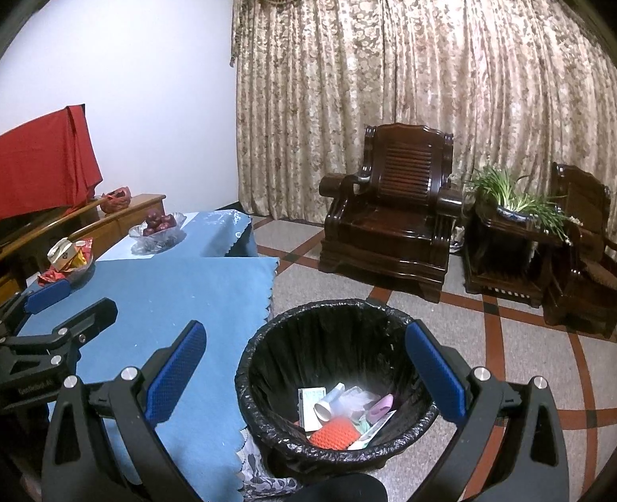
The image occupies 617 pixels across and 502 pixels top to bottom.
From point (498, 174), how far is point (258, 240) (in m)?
1.999

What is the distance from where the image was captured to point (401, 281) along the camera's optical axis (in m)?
1.480

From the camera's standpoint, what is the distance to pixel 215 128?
224.5 cm

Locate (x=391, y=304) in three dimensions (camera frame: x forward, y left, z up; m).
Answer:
(1.279, -0.464, -0.295)

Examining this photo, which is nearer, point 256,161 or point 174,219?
point 174,219

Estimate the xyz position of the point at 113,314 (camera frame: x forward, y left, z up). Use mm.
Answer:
(120, 131, -42)

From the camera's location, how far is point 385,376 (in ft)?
1.528

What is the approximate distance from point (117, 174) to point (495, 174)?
2.778 metres

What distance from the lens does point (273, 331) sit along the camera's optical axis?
0.440 meters

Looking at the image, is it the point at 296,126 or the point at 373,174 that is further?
the point at 296,126

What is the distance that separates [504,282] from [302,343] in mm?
1452

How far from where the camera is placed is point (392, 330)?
0.443 metres

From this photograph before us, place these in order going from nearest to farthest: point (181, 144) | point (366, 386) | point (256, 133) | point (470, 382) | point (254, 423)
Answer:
point (470, 382), point (254, 423), point (366, 386), point (181, 144), point (256, 133)

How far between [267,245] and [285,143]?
107.9 centimetres

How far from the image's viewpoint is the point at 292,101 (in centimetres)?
207.9

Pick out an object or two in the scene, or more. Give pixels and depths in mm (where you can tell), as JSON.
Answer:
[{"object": "potted plant", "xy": [520, 198]}, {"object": "black-lined trash bin", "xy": [265, 337], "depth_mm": 421}, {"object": "blue-clothed table", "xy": [178, 297], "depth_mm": 570}]

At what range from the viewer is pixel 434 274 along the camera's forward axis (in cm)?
121.7

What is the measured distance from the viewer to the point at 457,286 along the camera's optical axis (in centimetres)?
137.4
